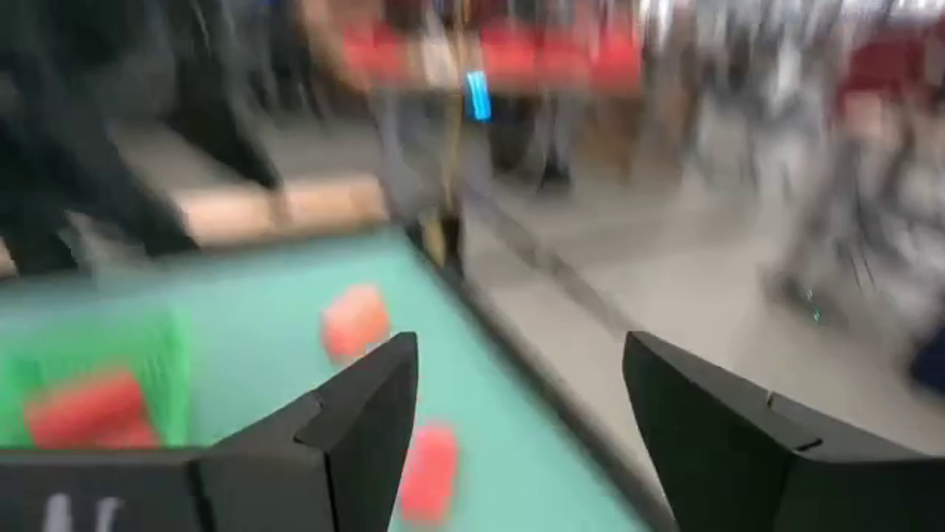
(1) If the red block at (99,401) were pushed to the left in the image, would it end up nearer the photo's centre?
Options: yes | no
Solution: no
(2) Which direction of camera yaw, left or right, would take the red block at (99,401) farther from the middle of the image?
Options: left | right
Solution: right
